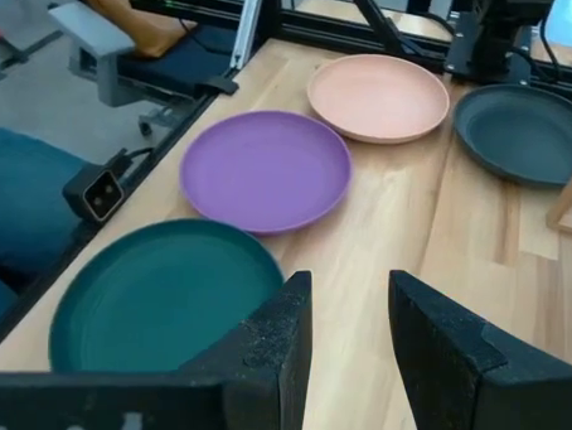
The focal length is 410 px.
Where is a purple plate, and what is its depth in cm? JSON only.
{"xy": [266, 163], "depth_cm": 50.4}
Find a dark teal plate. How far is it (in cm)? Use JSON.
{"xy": [527, 133], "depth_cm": 54.7}
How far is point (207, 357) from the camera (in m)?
0.062
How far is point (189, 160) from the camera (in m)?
0.486
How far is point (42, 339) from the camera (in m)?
0.353
